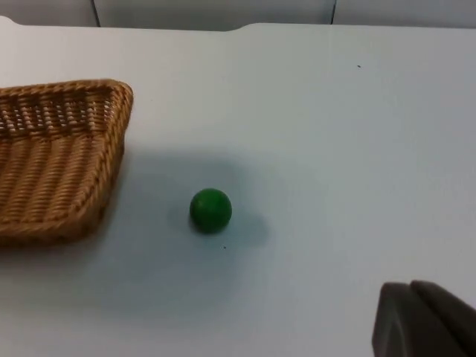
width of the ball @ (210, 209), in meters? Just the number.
0.043

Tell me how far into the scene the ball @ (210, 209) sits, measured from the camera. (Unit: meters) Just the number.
0.450

